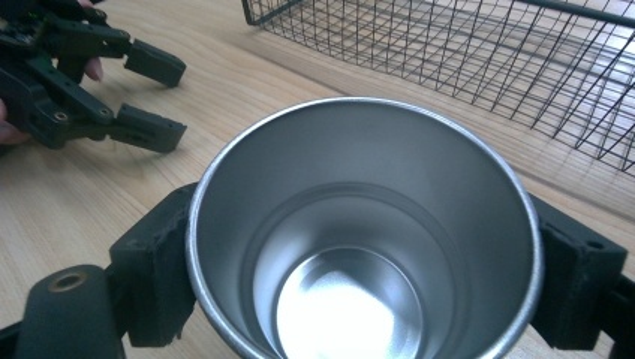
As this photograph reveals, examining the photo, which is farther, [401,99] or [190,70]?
[190,70]

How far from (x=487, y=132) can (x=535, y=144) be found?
2.8 cm

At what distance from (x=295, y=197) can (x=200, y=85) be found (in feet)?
0.66

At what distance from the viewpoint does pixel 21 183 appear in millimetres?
216

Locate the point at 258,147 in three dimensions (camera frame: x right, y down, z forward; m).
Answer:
(-0.016, -0.009, 0.091)

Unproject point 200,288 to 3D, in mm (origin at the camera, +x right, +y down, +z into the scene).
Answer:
(-23, 21, 63)

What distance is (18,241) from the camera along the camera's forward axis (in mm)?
186

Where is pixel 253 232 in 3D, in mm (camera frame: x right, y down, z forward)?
(-19, 16, 98)

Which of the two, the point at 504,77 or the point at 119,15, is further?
the point at 119,15

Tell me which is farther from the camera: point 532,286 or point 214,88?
point 214,88

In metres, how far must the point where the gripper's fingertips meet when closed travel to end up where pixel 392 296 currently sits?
0.04

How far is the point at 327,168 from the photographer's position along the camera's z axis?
10.7cm

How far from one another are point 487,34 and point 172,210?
307 millimetres

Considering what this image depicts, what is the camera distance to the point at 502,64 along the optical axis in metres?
0.25

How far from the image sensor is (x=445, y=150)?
92 millimetres

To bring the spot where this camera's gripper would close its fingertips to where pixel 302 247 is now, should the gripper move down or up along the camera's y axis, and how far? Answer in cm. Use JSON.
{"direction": "down", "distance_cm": 1.9}

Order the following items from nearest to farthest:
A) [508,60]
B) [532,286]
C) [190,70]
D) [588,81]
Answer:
[532,286]
[588,81]
[508,60]
[190,70]

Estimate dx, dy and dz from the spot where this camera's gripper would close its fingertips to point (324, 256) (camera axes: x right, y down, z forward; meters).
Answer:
(-0.006, 0.024, 0.015)

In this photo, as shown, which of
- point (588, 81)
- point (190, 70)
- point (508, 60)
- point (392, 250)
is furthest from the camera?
point (190, 70)

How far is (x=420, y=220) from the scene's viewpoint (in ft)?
0.35

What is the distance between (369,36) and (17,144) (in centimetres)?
29.6

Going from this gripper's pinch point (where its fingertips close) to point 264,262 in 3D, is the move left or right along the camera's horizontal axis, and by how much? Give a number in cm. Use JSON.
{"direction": "left", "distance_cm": 2.6}

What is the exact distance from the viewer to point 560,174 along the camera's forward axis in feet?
0.61

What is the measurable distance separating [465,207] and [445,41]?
239 mm

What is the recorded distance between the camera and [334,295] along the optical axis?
0.12m

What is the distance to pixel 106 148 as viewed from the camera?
23.0 cm
